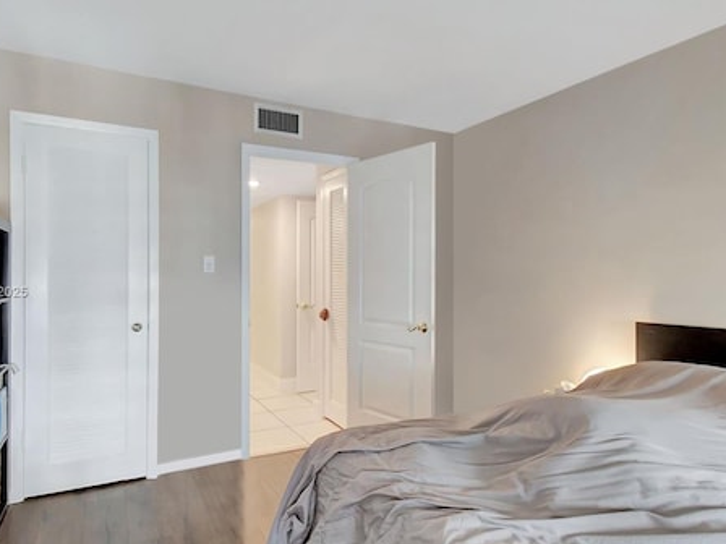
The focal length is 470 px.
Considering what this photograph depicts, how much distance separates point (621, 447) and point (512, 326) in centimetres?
209

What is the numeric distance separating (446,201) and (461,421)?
2450 mm

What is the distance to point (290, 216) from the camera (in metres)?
5.47

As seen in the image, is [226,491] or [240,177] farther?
[240,177]

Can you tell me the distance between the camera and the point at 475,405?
3.49 m

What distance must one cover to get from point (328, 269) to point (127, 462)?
2.22 m

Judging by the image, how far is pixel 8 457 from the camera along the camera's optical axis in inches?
91.1

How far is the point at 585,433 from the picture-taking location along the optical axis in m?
1.24

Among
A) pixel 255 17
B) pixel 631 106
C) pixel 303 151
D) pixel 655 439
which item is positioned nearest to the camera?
pixel 655 439

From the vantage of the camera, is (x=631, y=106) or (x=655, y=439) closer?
(x=655, y=439)

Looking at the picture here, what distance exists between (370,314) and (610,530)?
2401 mm

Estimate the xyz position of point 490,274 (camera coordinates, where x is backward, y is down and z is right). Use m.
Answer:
(-3.45, 0.02, 0.91)

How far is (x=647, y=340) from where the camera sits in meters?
2.46

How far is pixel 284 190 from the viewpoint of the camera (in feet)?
17.2

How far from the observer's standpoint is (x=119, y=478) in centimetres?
261

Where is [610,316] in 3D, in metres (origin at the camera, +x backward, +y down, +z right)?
(-2.68, 0.25, 1.37)

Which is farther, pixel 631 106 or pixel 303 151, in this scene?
pixel 303 151

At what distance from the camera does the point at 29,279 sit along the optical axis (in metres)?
2.44

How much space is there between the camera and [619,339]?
2.62m

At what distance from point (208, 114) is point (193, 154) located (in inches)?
11.1

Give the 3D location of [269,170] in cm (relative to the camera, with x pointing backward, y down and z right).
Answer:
(-441, -95, -89)

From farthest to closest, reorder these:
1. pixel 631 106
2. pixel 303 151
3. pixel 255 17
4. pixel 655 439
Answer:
pixel 303 151 → pixel 631 106 → pixel 255 17 → pixel 655 439

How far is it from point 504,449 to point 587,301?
5.57 feet
